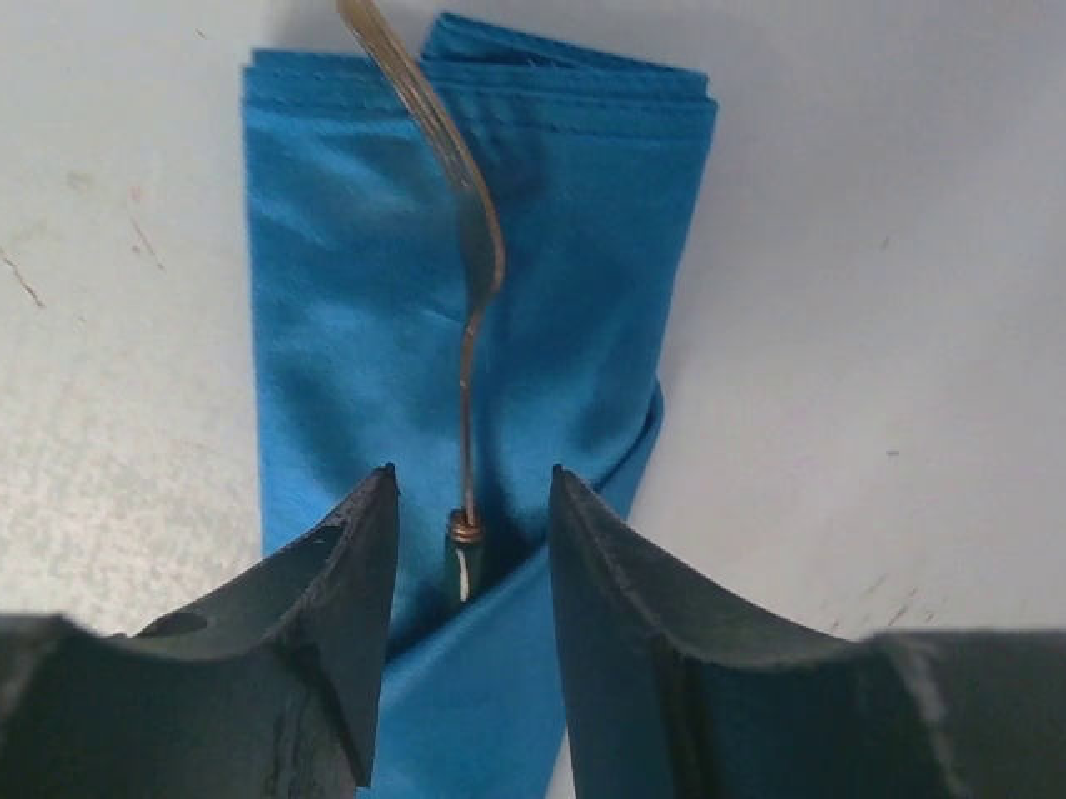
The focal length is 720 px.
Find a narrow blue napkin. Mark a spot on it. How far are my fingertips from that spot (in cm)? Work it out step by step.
Where the fingertips would meet: pixel (471, 481), depth ~ 14.9 cm
Narrow blue napkin: pixel (583, 120), depth ~ 14.1 cm
Ahead = object depth - fingertip depth = 14.1 - 14.9 = -0.8 cm
Right of the fingertips ~ 2.2 cm
Down from the fingertips ~ -7.2 cm
Distance = sqrt(ahead**2 + right**2 + down**2) = sqrt((-0.8)**2 + 2.2**2 + (-7.2)**2) = 7.6 cm
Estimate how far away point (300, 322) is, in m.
0.156
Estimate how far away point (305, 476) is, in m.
0.169
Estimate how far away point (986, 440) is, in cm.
18.8
